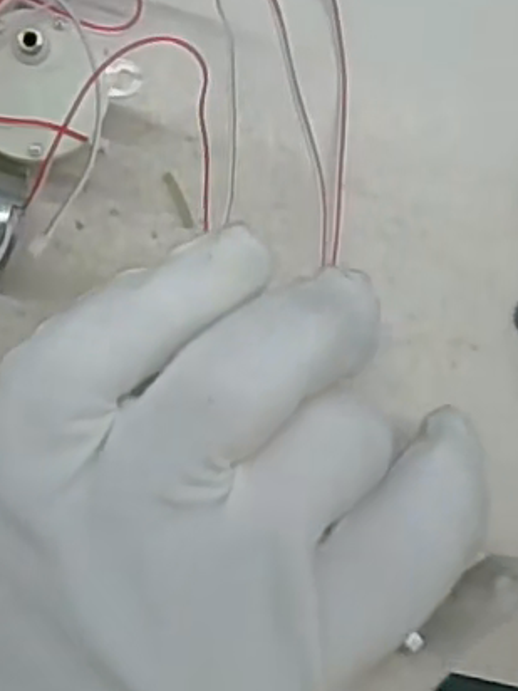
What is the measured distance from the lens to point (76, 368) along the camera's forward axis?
0.567 feet

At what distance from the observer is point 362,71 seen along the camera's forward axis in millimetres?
239

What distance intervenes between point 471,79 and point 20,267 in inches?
4.81

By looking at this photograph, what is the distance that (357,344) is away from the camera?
200mm

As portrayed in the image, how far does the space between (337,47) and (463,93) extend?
0.114 feet

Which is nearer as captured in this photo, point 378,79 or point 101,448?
point 101,448

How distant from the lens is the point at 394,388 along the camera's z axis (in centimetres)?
24.3

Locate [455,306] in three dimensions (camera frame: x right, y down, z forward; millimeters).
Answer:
(49, -10, 247)

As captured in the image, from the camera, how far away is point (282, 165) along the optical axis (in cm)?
23.9

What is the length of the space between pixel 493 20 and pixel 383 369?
0.308 feet

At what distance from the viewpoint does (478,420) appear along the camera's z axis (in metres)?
0.248

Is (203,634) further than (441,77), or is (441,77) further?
(441,77)

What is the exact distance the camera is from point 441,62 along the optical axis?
244 millimetres

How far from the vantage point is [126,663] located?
0.173 meters

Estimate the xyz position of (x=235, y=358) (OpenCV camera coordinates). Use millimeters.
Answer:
(-4, 2, 174)

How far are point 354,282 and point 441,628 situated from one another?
0.240 feet

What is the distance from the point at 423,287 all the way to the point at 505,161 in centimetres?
3.9

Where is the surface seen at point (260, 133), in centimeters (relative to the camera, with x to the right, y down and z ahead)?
(0.0, -5.2, 23.7)

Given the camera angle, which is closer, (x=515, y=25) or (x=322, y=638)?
(x=322, y=638)

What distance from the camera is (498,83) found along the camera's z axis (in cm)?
24.6

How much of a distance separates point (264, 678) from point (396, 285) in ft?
0.341
